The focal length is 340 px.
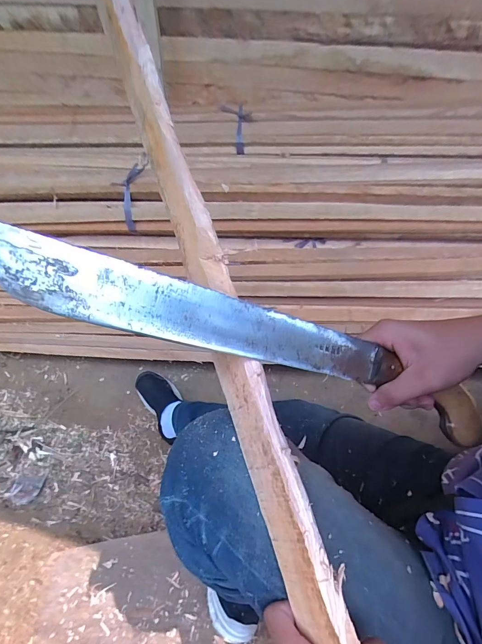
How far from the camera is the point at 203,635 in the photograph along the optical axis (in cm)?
53.1

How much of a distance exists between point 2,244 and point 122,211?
722 millimetres

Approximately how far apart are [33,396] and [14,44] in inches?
42.72

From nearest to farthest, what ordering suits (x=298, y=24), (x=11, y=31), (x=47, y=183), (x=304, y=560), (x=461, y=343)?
(x=304, y=560), (x=461, y=343), (x=47, y=183), (x=298, y=24), (x=11, y=31)

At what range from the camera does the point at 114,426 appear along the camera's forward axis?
1.00m

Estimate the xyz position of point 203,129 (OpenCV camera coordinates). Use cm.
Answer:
(-10.1, -49.3, 100.9)

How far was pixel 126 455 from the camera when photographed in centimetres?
96.4

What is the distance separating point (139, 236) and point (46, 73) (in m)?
0.73

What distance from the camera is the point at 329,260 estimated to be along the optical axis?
830mm

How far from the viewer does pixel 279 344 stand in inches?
10.64

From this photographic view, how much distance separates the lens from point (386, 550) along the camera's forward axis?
28.4 cm

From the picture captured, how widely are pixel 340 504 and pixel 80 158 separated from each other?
3.509 ft

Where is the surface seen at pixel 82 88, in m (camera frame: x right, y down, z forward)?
(-0.512, -0.724, 1.230)

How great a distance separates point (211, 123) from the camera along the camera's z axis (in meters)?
1.00

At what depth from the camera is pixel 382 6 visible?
100.9 centimetres

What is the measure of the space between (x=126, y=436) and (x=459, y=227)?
100.7 cm

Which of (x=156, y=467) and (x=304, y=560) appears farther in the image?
(x=156, y=467)

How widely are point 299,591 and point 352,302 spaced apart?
26.68 inches

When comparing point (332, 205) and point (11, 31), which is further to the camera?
point (11, 31)

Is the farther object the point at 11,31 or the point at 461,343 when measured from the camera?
the point at 11,31

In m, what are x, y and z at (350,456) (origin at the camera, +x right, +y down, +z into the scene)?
(0.178, 0.225, 0.531)

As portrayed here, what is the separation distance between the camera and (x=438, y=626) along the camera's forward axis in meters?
0.25

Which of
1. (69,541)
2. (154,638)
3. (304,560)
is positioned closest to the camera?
(304,560)
